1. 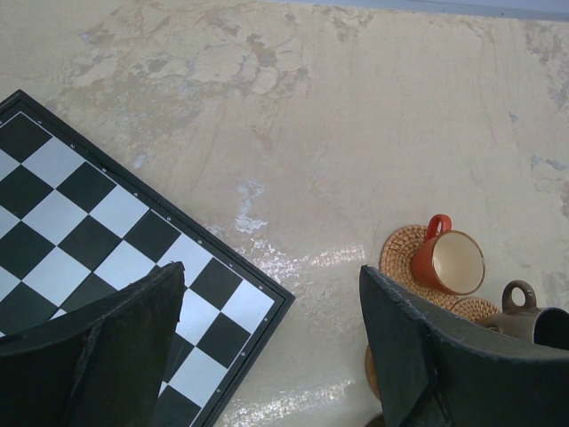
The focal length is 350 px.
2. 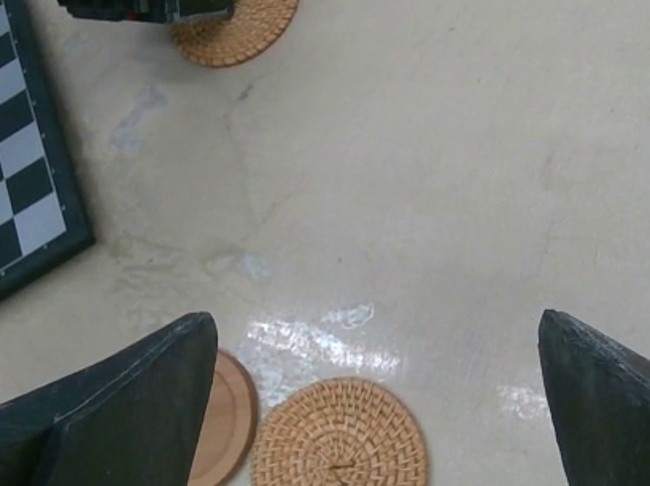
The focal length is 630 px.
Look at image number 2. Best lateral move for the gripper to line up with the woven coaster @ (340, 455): left.
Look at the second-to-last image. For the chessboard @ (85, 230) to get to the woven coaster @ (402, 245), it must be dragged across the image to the right.
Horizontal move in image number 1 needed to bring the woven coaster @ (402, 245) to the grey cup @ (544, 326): right.
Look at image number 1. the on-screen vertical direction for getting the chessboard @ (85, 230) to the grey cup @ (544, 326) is down
